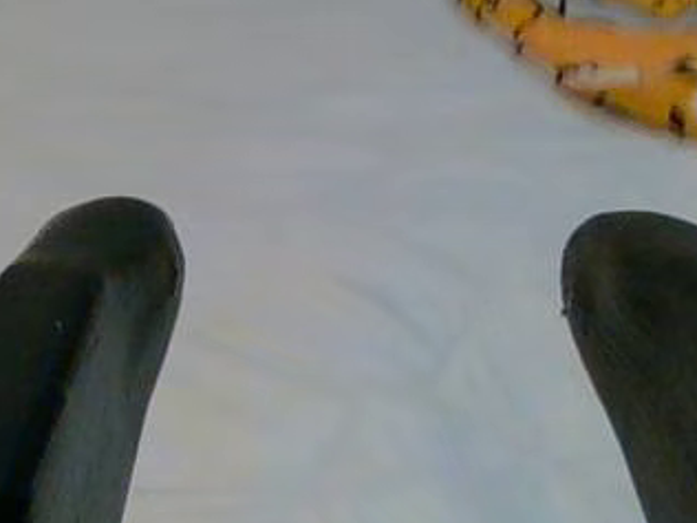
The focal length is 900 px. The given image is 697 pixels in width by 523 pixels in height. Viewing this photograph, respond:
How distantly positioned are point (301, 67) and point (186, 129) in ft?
0.376

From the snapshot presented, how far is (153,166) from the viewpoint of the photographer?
505 millimetres

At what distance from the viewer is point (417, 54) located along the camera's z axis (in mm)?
642

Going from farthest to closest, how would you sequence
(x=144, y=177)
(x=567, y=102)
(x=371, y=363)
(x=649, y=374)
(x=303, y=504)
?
(x=567, y=102) > (x=144, y=177) > (x=371, y=363) > (x=303, y=504) > (x=649, y=374)

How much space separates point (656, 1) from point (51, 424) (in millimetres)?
740

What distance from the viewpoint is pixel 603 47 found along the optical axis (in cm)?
64.0

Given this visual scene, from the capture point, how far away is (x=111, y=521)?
0.085 metres

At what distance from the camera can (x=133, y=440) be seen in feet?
0.304

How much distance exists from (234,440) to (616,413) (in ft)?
0.880

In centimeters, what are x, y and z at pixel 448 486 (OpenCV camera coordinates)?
(3.7, 8.2, 34.6)

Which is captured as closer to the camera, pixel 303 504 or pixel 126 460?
pixel 126 460

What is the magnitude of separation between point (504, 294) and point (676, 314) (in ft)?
1.170

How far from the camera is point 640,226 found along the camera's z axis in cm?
9.8

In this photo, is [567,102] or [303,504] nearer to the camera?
[303,504]

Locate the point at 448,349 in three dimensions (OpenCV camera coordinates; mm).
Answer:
(44, 38, 403)

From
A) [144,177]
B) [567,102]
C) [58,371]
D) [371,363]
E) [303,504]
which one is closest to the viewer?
[58,371]

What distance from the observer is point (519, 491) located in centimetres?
34.8

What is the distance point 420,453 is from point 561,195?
0.204 meters

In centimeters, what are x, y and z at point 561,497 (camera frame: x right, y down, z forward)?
(7.8, 8.6, 34.7)

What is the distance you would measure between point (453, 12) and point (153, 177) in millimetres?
324

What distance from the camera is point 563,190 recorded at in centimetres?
50.7

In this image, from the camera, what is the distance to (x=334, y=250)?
45.4 cm
